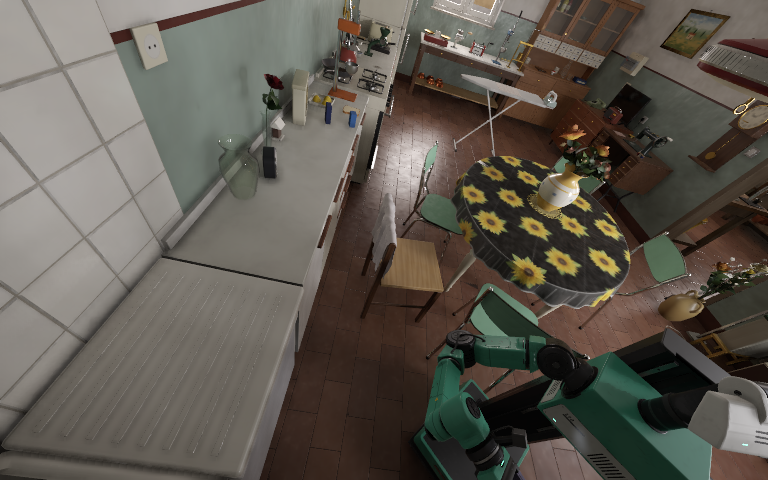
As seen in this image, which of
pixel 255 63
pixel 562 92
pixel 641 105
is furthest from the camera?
pixel 562 92

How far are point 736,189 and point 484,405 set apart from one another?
3549 mm

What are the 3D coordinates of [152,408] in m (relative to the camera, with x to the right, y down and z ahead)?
(-0.530, 0.386, 0.618)

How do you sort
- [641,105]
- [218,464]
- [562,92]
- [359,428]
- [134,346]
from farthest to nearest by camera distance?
[562,92] > [641,105] > [359,428] > [134,346] > [218,464]

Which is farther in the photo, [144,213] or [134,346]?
[144,213]

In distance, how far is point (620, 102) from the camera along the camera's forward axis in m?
4.012

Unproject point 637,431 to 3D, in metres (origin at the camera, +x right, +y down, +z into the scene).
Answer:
(0.560, 0.423, 0.597)

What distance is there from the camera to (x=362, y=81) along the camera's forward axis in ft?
7.615

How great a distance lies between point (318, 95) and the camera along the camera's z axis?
190.9 centimetres

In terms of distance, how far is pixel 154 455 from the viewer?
22.45 inches

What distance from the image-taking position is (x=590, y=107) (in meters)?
4.226

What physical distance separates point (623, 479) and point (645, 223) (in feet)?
12.909

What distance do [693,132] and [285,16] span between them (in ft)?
14.536

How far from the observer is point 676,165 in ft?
10.530

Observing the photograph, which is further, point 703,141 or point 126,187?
point 703,141

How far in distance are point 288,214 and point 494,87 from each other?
330.0 centimetres

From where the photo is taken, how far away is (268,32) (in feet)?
4.086

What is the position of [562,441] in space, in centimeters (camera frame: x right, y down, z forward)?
(108.1, 122.0, 163.5)

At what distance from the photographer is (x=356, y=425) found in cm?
143.7

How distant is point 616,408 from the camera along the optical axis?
2.033ft

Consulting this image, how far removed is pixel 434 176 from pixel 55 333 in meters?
3.160

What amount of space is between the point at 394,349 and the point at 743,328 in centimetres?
285.4

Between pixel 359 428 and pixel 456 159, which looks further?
pixel 456 159
